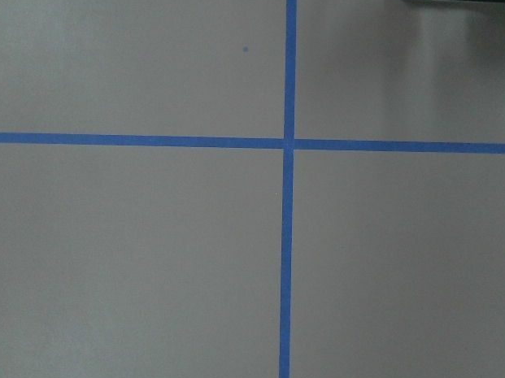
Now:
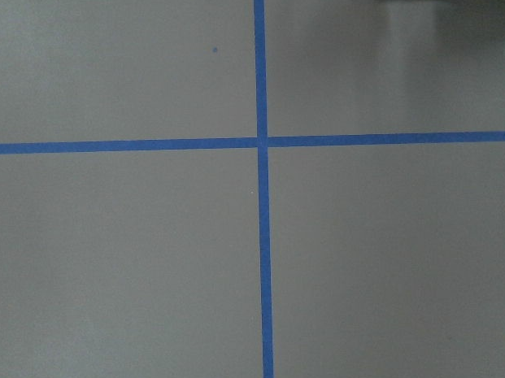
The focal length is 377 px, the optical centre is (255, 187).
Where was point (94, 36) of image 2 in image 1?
[125, 30]
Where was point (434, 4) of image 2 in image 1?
[466, 14]
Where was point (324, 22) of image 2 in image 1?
[356, 26]
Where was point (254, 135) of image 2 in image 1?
[281, 136]
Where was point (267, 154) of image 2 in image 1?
[292, 156]
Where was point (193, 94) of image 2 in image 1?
[222, 93]
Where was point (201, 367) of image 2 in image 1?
[216, 366]
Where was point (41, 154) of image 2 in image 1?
[66, 145]
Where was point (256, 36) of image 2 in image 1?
[287, 37]
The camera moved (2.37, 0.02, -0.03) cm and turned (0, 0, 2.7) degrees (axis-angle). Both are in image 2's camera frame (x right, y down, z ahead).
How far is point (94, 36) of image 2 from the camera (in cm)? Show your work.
Match in image 1: (125, 30)
Lens distortion: small
Without the rotation = (125, 30) rotated by (0, 0, -2.7) degrees = (118, 36)
Parallax in x = 118 − 94 = 24 px
Pixels from centre = 118 − 255 = -137 px
Depth = (focal length × move right − pixels from centre × move ahead) / parallax = (377 × 2.37 − (-137) × (-0.03)) / 24 = (893.49 − 4.11) / 24 = 889.38 / 24 = 37.1 cm
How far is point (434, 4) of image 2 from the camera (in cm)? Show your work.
Match in image 1: (466, 14)
Lens distortion: small
Without the rotation = (466, 14) rotated by (0, 0, -2.7) degrees = (458, 4)
Parallax in x = 458 − 434 = 24 px
Pixels from centre = 458 − 255 = 203 px
Depth = (focal length × move right − pixels from centre × move ahead) / parallax = (377 × 2.37 − 203 × (-0.03)) / 24 = (893.49 − (-6.09)) / 24 = 899.58 / 24 = 37.5 cm
